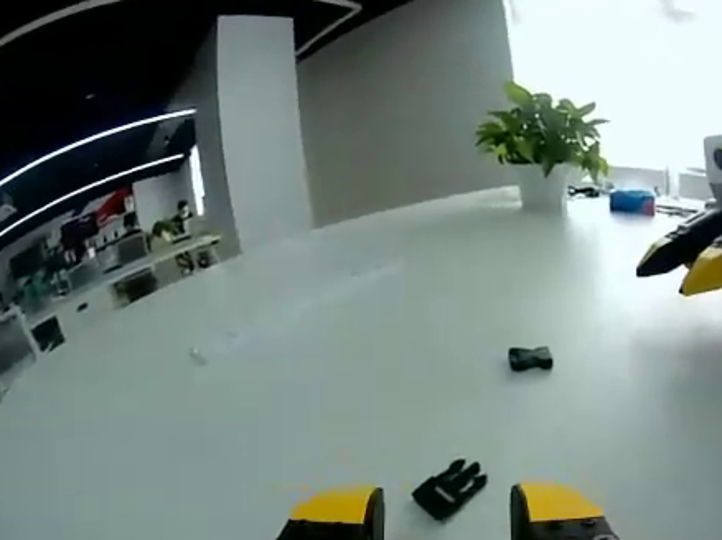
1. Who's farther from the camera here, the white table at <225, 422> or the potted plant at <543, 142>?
Comparing how far the white table at <225, 422> and the potted plant at <543, 142> are from the camera, the farther is the potted plant.
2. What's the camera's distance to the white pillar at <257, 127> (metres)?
Measured from the camera, the white pillar at <257, 127> is 2.395m away.
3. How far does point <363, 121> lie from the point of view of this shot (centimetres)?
The camera sees point <363, 121> at a depth of 288.9cm.
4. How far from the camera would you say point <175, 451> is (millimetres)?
From the viewpoint of this photo, point <175, 451> is 195mm away.
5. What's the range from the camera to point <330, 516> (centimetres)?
The depth of point <330, 516> is 7.9cm.
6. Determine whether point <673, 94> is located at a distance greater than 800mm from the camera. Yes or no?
yes
